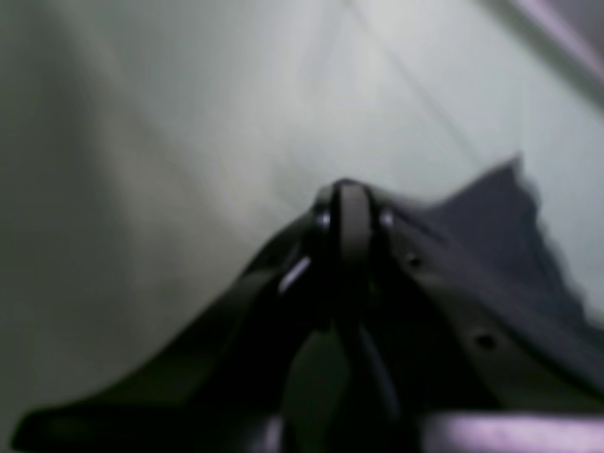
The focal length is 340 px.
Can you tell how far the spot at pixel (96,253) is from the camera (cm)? roughly 20 centimeters
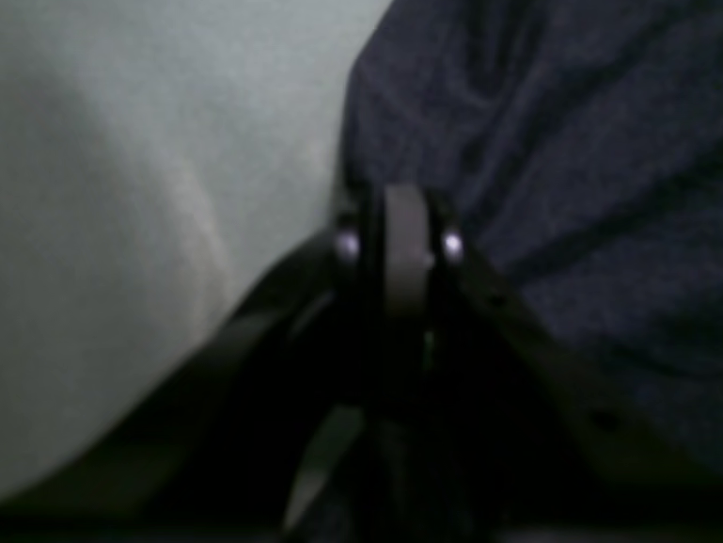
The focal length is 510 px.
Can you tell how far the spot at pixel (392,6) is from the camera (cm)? roughly 17 centimeters
